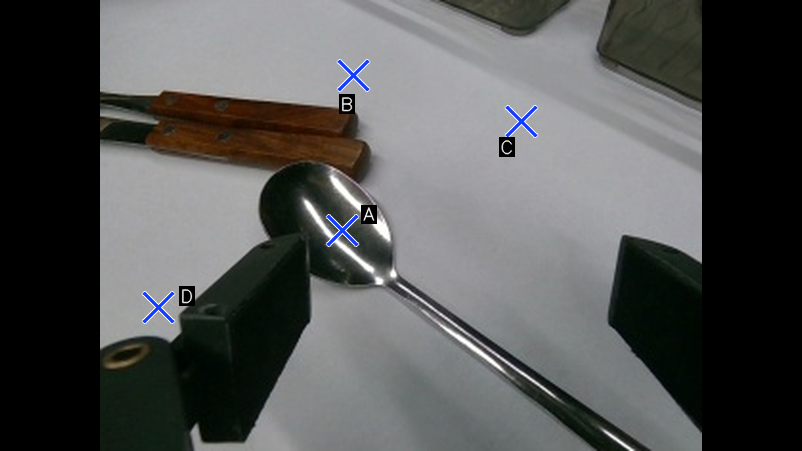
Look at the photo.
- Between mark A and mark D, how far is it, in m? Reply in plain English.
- Straight-line distance, mark D to mark A: 0.067 m.
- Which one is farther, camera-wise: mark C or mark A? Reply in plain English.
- Comparing mark A and mark C, the more distant object is mark C.
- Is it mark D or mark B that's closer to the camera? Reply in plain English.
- Of mark D and mark B, the shallower in depth is mark D.
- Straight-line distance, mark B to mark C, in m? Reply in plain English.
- A straight line from mark B to mark C would be 0.084 m long.
